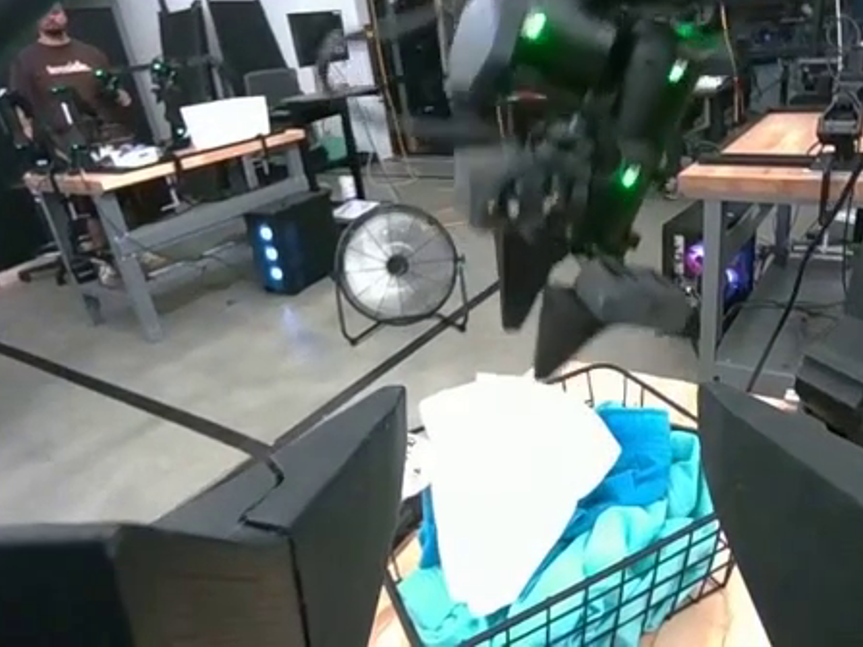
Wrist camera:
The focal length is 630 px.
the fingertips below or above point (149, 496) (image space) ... above
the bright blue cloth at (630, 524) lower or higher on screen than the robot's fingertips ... lower
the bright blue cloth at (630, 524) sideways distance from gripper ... 8.2 centimeters right
